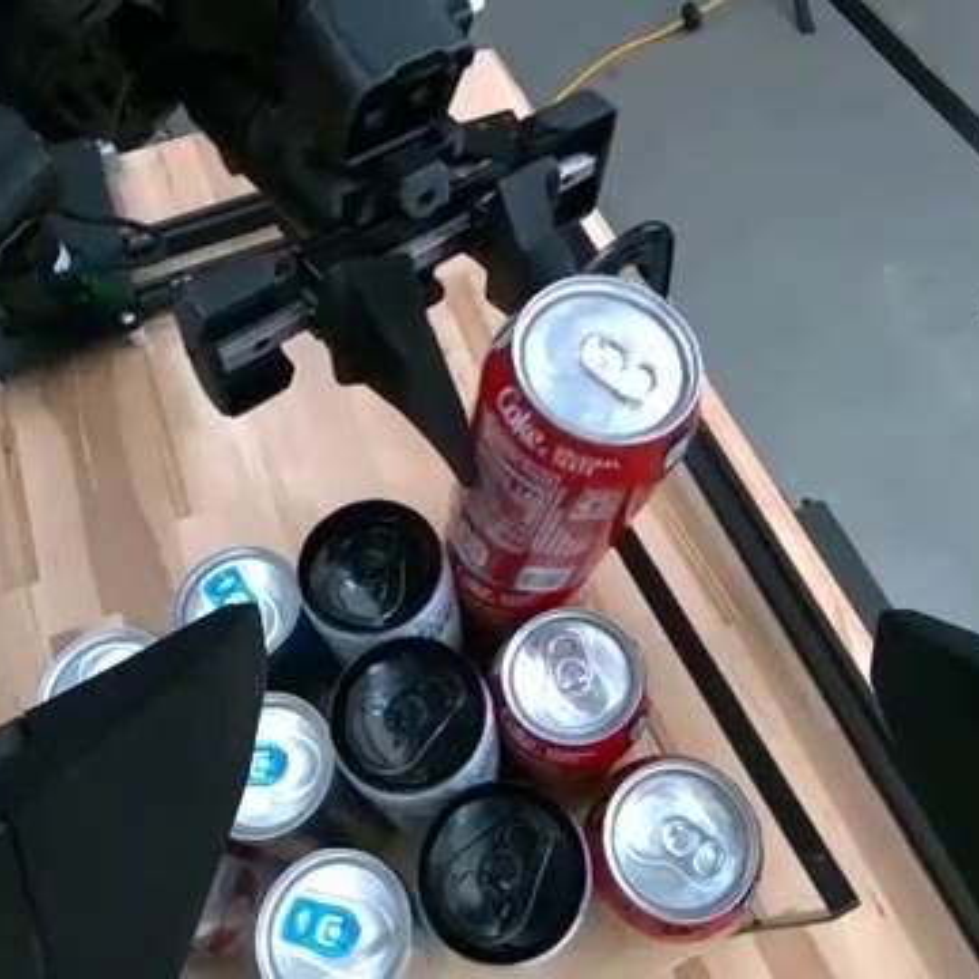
Input: Sweeping upward from the bottom border of the picture, would the lid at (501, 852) be reached after the blue can at (240, 575)?
(A) yes
(B) no
Output: (B) no
Input: A hand sweeping in sideways from the left side of the frame would come level with which one first, the blue can at (240, 575) or the lid?
(A) the lid
(B) the blue can
Output: (B) the blue can
Input: With only rightward moves allowed in the camera's view, which of the blue can at (240, 575) or the lid should be moved to close the gap between them?
(A) the blue can
(B) the lid
Output: (A) the blue can
